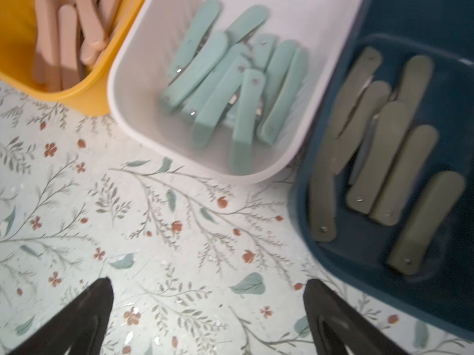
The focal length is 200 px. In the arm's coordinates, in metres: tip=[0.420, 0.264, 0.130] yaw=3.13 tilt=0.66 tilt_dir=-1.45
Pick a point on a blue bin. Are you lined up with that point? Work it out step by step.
Blue bin: at (448, 304)
Going straight down, the gripper lands at: (220, 252)
Error right in the image ≈ 0.174 m
Error up in the image ≈ -0.027 m
Image right, in the arm's axes = (cos(yaw), sin(yaw)) = (cos(3.13), sin(3.13)) = (-1.000, 0.012)
Image up, in the arm's axes = (-sin(yaw), cos(yaw)) = (-0.012, -1.000)
Move = error right × image right + error up × image up = 0.174 × (-1.000, 0.012) + (-0.027) × (-0.012, -1.000) = (-0.174, 0.029) m
Goal = tip + move = (0.420, 0.264) + (-0.174, 0.029) = (0.246, 0.293) m
Distance to move = √((-0.174)² + 0.029²) = 0.176 m
Lined up (within 0.02 m)? 0.176 ≥ 0.02, so no
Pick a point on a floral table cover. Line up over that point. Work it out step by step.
Floral table cover: at (53, 207)
Going straight down, the gripper lands at: (220, 252)
Error right in the image ≈ -0.192 m
Error up in the image ≈ 0.043 m
Image right, in the arm's axes = (cos(yaw), sin(yaw)) = (cos(3.13), sin(3.13)) = (-1.000, 0.012)
Image up, in the arm's axes = (-sin(yaw), cos(yaw)) = (-0.012, -1.000)
Move = error right × image right + error up × image up = -0.192 × (-1.000, 0.012) + 0.043 × (-0.012, -1.000) = (0.191, -0.045) m
Goal = tip + move = (0.420, 0.264) + (0.191, -0.045) = (0.611, 0.219) m
Distance to move = √(0.191² + (-0.045)²) = 0.196 m
Lined up to begin with (within 0.02 m)? 0.196 ≥ 0.02, so no
